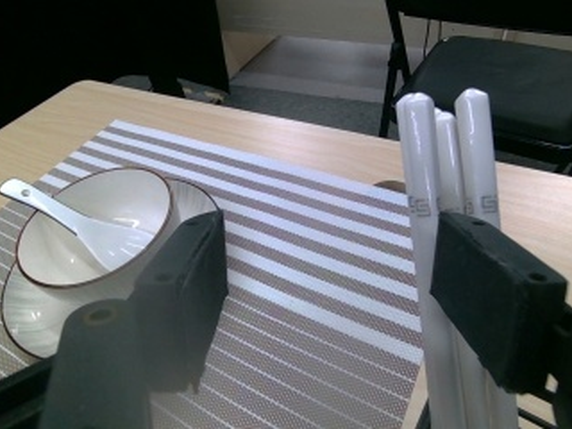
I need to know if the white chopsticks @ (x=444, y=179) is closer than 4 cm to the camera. no
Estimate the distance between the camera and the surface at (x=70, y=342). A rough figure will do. approx. 6 cm
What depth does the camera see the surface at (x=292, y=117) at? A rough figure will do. approx. 164 cm
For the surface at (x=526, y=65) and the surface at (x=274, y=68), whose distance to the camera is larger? the surface at (x=274, y=68)
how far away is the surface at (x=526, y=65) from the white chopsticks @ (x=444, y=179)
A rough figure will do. approx. 101 cm
